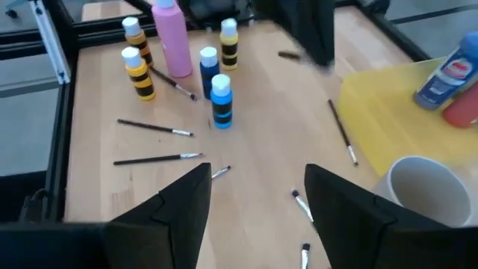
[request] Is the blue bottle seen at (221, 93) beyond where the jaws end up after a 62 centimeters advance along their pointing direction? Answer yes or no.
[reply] no
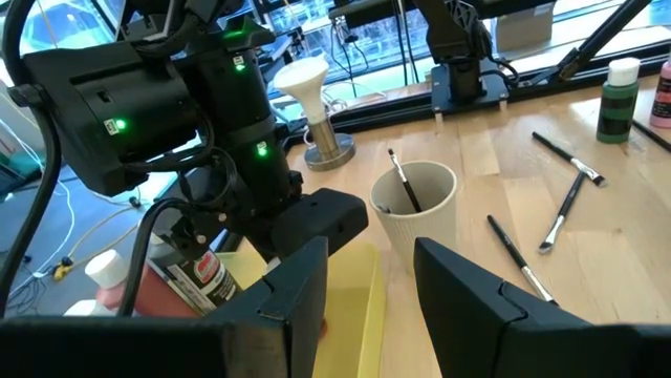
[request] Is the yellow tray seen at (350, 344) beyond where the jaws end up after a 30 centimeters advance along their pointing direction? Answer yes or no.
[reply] no
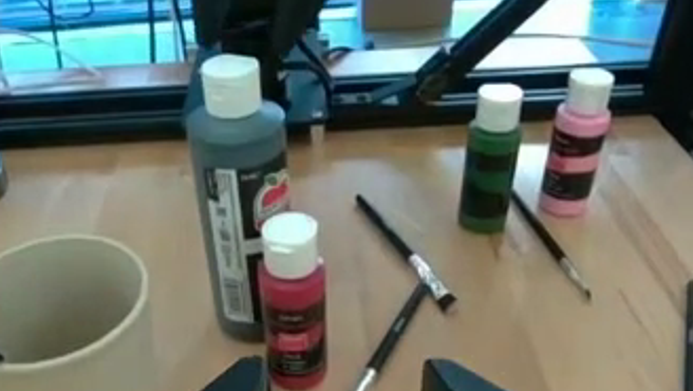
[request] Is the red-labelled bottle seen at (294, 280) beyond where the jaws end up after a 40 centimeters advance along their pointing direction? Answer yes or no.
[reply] no
